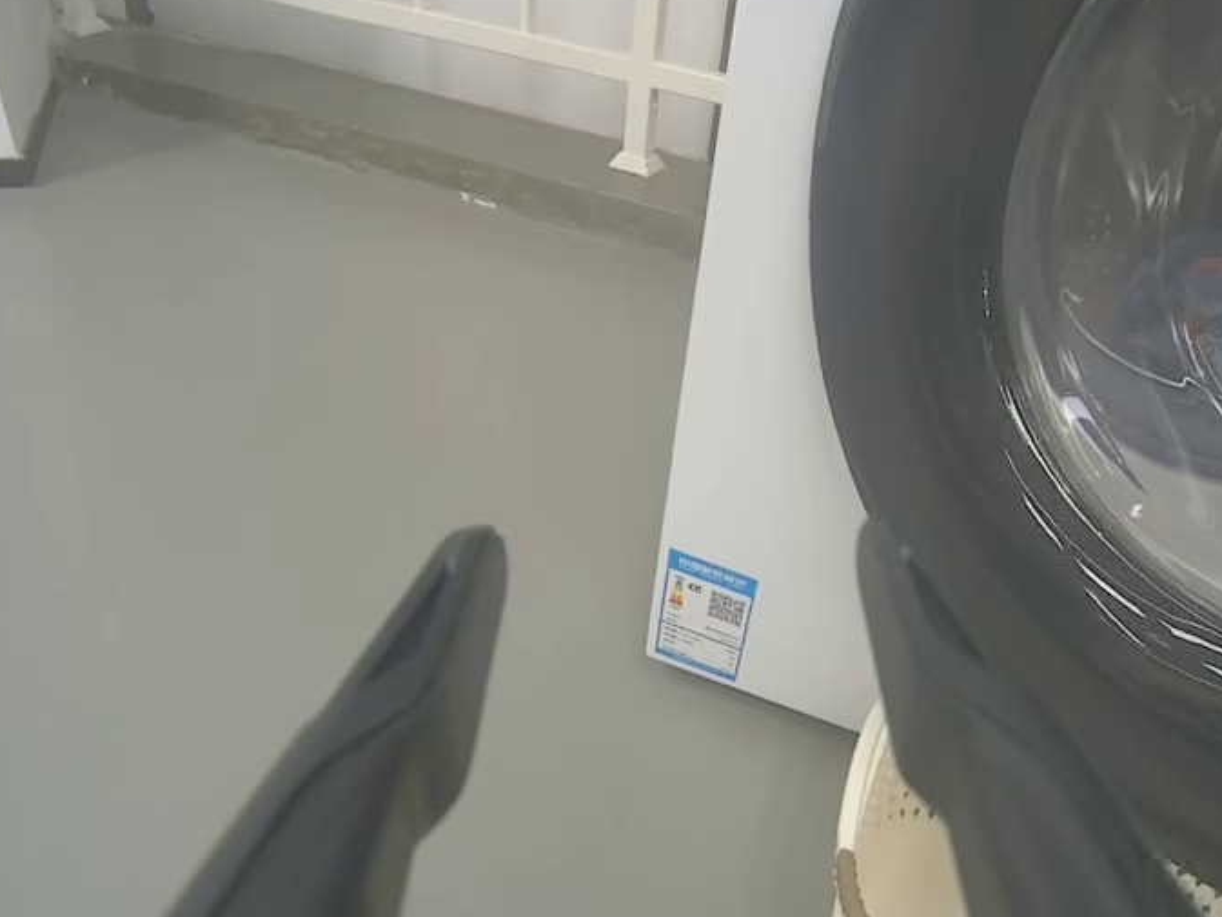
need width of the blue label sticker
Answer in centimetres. About 6.3 centimeters, judging by the image.
